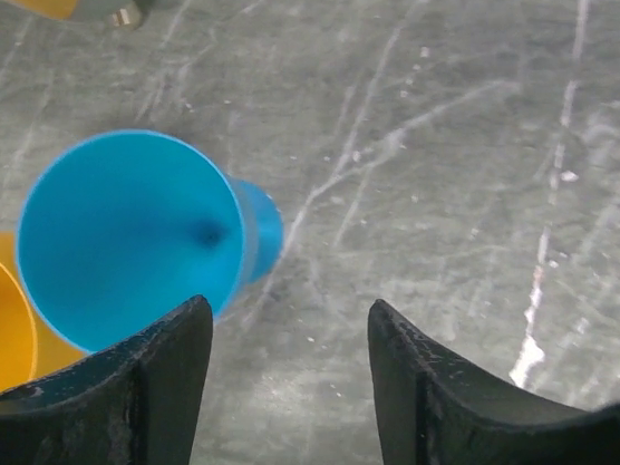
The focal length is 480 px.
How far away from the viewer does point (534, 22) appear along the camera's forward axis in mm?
323

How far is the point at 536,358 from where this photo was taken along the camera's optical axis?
1.087ft

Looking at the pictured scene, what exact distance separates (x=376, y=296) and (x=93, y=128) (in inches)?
8.99

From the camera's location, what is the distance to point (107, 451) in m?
0.07

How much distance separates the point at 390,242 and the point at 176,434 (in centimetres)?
24.4

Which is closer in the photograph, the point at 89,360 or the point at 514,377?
the point at 89,360

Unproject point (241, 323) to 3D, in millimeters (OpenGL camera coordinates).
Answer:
(-48, -64, -337)

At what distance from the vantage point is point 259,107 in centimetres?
33.1

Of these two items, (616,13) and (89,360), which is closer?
(89,360)

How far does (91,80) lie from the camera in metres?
0.33

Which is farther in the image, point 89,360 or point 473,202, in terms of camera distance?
point 473,202

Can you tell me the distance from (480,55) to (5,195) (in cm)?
34.3

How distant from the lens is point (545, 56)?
0.32 m

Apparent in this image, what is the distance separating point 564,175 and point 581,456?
12.95 inches

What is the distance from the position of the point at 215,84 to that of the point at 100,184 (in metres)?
0.16

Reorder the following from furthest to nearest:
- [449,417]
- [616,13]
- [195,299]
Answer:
[616,13] → [195,299] → [449,417]

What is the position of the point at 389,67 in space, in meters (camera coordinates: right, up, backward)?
(0.054, 0.111, -0.327)

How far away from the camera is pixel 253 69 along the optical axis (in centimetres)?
33.0

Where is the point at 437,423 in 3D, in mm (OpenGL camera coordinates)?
(19, -28, -69)

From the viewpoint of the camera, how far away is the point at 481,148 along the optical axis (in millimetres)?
327

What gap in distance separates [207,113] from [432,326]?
21.3cm

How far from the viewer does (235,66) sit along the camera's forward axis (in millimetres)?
330

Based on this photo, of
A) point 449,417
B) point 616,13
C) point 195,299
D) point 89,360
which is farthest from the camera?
point 616,13
